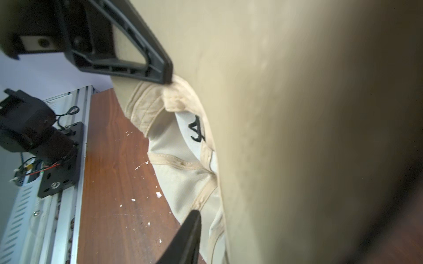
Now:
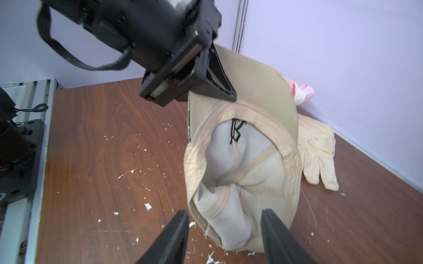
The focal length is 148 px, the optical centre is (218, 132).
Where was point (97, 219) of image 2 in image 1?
[119, 204]
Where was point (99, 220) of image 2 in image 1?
[121, 205]
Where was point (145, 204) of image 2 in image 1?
[156, 193]
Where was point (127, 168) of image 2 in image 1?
[143, 160]
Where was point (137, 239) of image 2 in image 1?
[148, 223]
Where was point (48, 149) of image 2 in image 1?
[86, 146]
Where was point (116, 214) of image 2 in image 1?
[133, 200]
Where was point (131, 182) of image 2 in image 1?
[146, 172]
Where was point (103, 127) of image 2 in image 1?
[125, 123]
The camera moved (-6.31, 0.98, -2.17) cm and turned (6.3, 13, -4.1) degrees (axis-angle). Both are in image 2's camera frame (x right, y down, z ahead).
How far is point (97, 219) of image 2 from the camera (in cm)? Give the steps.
Same point in image 1: (119, 204)
Lens distortion: small, but non-square pixels can throw off triangulation
Depth ≈ 24.8 cm
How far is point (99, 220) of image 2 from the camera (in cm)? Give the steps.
Same point in image 1: (121, 205)
Lens distortion: small, but non-square pixels can throw off triangulation
Depth ≈ 24.7 cm
